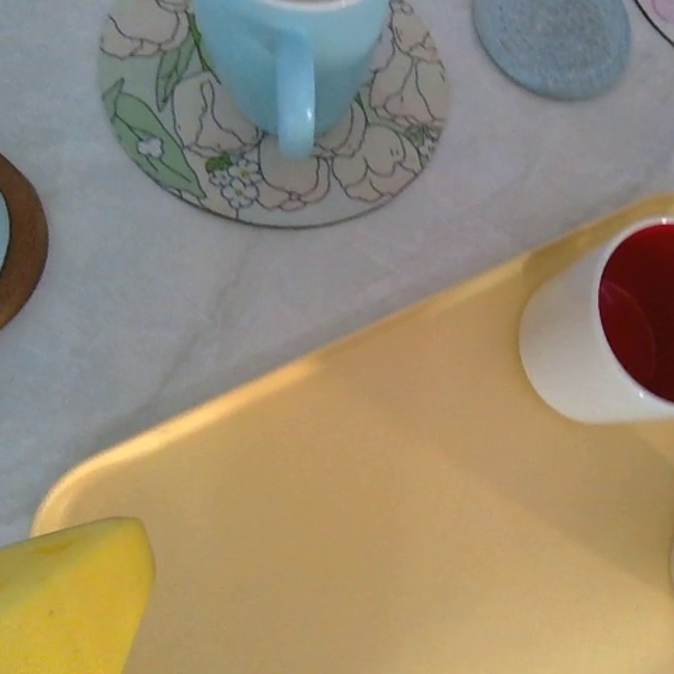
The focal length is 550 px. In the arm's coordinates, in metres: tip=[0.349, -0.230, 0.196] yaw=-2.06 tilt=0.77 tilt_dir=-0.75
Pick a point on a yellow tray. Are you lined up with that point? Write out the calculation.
Yellow tray: at (381, 509)
Where the gripper would land, going straight down: (333, 516)
Offset right in the picture ≈ 0.022 m
Offset up in the picture ≈ 0.004 m
Picture right, in the arm's axes = (cos(yaw), sin(yaw)) = (cos(-2.06), sin(-2.06)) = (-0.470, -0.883)
Picture up, in the arm's axes = (-sin(yaw), cos(yaw)) = (0.883, -0.470)
Move = offset right × picture right + offset up × picture up = 0.022 × (-0.470, -0.883) + 0.004 × (0.883, -0.470) = (-0.007, -0.021) m
Target = tip + move = (0.349, -0.230) + (-0.007, -0.021) = (0.342, -0.251) m
Length of the move = √((-0.007)² + (-0.021)²) = 0.022 m
Lined up (within 0.02 m)? 0.022 ≥ 0.02, so no
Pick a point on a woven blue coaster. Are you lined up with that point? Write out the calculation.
Woven blue coaster: at (562, 49)
Where the gripper would land, going straight down: (333, 516)
Offset right in the picture ≈ 0.129 m
Offset up in the picture ≈ 0.276 m
Picture right, in the arm's axes = (cos(yaw), sin(yaw)) = (cos(-2.06), sin(-2.06)) = (-0.470, -0.883)
Picture up, in the arm's axes = (-sin(yaw), cos(yaw)) = (0.883, -0.470)
Move = offset right × picture right + offset up × picture up = 0.129 × (-0.470, -0.883) + 0.276 × (0.883, -0.470) = (0.183, -0.244) m
Target = tip + move = (0.349, -0.230) + (0.183, -0.244) = (0.532, -0.474) m
Length of the move = √(0.183² + (-0.244)²) = 0.305 m
Lined up (within 0.02 m)? 0.305 ≥ 0.02, so no
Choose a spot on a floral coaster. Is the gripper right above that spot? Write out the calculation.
Floral coaster: at (179, 125)
Where the gripper would land, going straight down: (333, 516)
Offset right in the picture ≈ -0.086 m
Offset up in the picture ≈ 0.190 m
Picture right, in the arm's axes = (cos(yaw), sin(yaw)) = (cos(-2.06), sin(-2.06)) = (-0.470, -0.883)
Picture up, in the arm's axes = (-sin(yaw), cos(yaw)) = (0.883, -0.470)
Move = offset right × picture right + offset up × picture up = -0.086 × (-0.470, -0.883) + 0.190 × (0.883, -0.470) = (0.208, -0.013) m
Target = tip + move = (0.349, -0.230) + (0.208, -0.013) = (0.557, -0.243) m
Length of the move = √(0.208² + (-0.013)²) = 0.208 m
Lined up (within 0.02 m)? 0.208 ≥ 0.02, so no
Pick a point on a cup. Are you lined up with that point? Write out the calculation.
Cup: at (649, 329)
Where the gripper would land, going straight down: (333, 516)
Offset right in the picture ≈ 0.166 m
Offset up in the picture ≈ 0.096 m
Picture right, in the arm's axes = (cos(yaw), sin(yaw)) = (cos(-2.06), sin(-2.06)) = (-0.470, -0.883)
Picture up, in the arm's axes = (-sin(yaw), cos(yaw)) = (0.883, -0.470)
Move = offset right × picture right + offset up × picture up = 0.166 × (-0.470, -0.883) + 0.096 × (0.883, -0.470) = (0.007, -0.192) m
Target = tip + move = (0.349, -0.230) + (0.007, -0.192) = (0.356, -0.422) m
Length of the move = √(0.007² + (-0.192)²) = 0.192 m
Lined up (within 0.02 m)? 0.192 ≥ 0.02, so no
